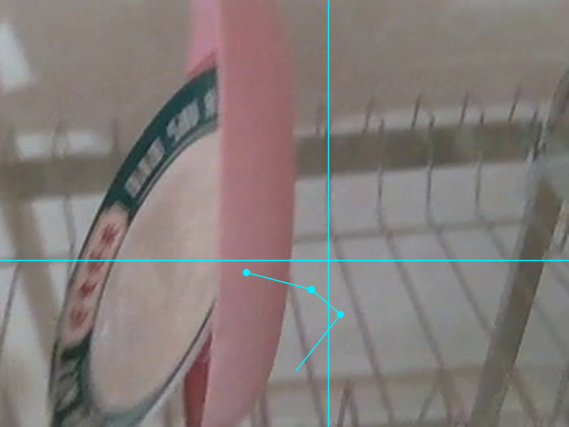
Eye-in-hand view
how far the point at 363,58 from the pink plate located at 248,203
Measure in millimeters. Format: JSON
{"value_mm": 300}
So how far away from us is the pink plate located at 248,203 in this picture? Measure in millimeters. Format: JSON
{"value_mm": 217}
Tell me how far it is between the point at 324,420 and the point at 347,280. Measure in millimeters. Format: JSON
{"value_mm": 167}
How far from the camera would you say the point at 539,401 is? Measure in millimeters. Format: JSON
{"value_mm": 734}
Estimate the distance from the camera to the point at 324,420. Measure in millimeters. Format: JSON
{"value_mm": 692}
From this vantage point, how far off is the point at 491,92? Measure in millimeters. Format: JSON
{"value_mm": 522}
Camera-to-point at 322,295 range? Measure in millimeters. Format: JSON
{"value_mm": 617}
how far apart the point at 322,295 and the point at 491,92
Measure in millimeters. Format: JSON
{"value_mm": 206}
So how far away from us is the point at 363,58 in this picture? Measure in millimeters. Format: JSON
{"value_mm": 494}
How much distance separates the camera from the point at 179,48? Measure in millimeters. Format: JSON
{"value_mm": 471}
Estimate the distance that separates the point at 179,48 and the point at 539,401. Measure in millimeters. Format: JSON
{"value_mm": 495}
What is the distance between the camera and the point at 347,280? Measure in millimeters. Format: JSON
{"value_mm": 599}
